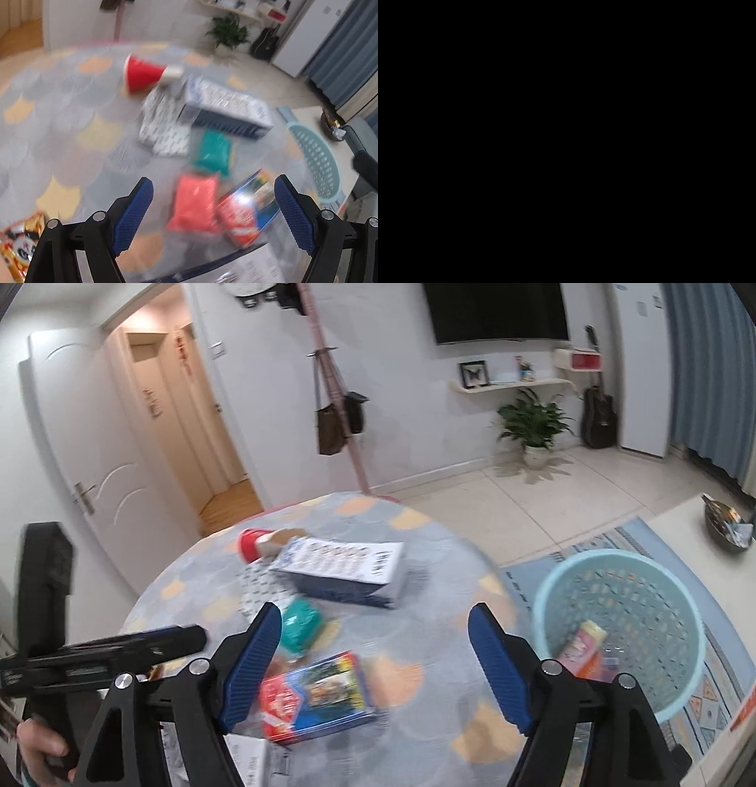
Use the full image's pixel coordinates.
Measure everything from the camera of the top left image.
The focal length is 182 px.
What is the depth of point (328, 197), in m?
0.419
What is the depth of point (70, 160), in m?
0.149
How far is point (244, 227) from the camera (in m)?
0.170
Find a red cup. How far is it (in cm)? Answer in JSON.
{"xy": [142, 76], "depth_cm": 19.8}
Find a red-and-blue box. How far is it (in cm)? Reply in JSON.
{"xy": [248, 216], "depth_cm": 17.9}
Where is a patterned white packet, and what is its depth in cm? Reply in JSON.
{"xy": [164, 128], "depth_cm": 21.2}
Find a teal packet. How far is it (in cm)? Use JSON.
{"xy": [214, 153], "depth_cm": 20.2}
